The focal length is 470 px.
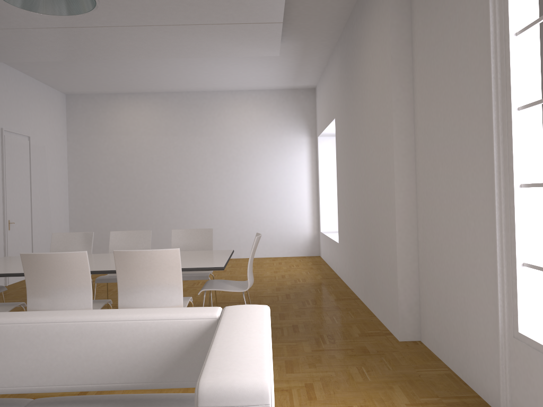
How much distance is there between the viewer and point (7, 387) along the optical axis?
168 centimetres

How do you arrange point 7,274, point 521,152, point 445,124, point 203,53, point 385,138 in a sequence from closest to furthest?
point 521,152
point 445,124
point 7,274
point 385,138
point 203,53

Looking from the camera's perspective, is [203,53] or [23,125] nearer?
[203,53]

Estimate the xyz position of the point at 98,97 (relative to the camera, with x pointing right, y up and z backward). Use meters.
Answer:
(-3.58, 1.99, -9.75)

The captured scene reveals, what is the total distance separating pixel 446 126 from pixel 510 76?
882 millimetres

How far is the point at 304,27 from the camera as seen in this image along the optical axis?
6.22m

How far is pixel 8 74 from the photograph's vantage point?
24.8 feet

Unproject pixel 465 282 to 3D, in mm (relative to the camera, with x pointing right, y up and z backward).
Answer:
(1275, -581, -3086)

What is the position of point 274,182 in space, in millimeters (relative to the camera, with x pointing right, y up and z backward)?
(72, 242, -9802)

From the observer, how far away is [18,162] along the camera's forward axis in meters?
7.74

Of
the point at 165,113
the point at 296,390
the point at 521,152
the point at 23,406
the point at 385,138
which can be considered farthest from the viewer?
the point at 165,113

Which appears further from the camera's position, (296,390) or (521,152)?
(296,390)

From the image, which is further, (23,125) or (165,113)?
(165,113)

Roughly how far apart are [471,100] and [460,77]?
0.79 feet

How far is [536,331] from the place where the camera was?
2.38 metres

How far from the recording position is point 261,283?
6.92m

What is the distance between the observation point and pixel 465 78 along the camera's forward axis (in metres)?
3.00

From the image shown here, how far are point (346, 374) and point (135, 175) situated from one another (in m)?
7.43

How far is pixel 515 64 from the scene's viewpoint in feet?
8.10

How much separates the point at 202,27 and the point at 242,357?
507 centimetres

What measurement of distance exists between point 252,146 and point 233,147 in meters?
0.39

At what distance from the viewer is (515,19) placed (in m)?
2.47

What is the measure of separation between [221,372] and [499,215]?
2.00 metres
